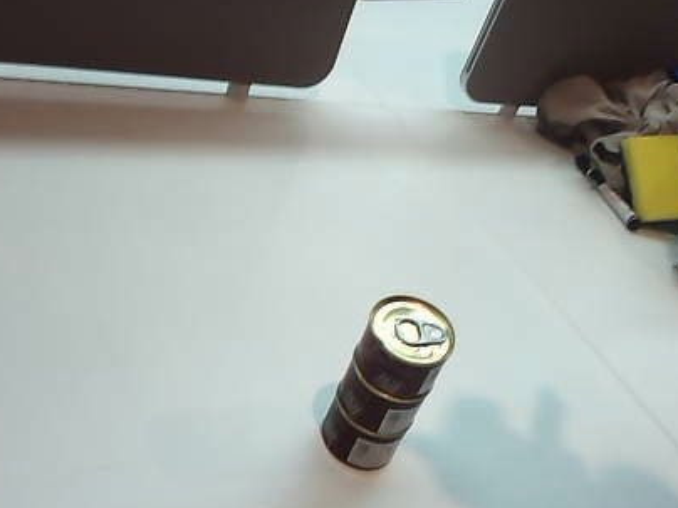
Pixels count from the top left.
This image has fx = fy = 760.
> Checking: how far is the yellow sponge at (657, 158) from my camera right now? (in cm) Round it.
91 cm
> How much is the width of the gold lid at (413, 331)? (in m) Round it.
0.05 m
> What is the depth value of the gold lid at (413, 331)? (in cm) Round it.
45 cm
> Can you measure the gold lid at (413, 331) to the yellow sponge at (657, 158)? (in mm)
582 mm
